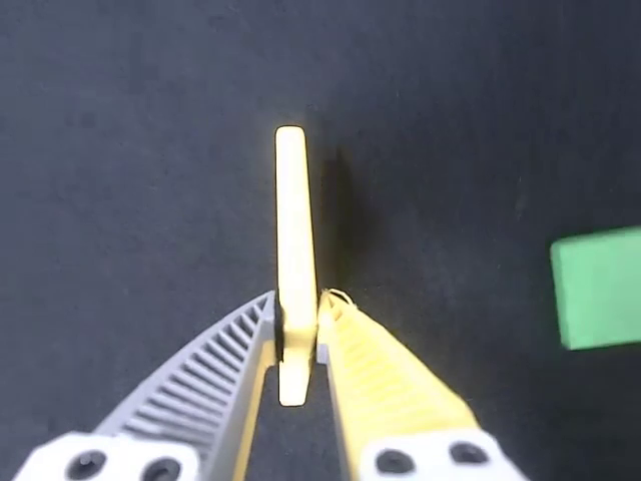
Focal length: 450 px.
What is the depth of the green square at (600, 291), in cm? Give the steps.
Physical span ≈ 3.6 cm
Edges: (594, 234), (607, 345)
Apparent span = sqrt((607 - 594)^2 + (345 - 234)^2) = 112 px
Depth = focal length * physical span / apparent span = 450 * 3.6 / 112 = 14.5 cm
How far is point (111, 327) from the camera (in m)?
0.179
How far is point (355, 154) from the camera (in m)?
0.154
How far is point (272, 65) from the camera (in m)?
0.152
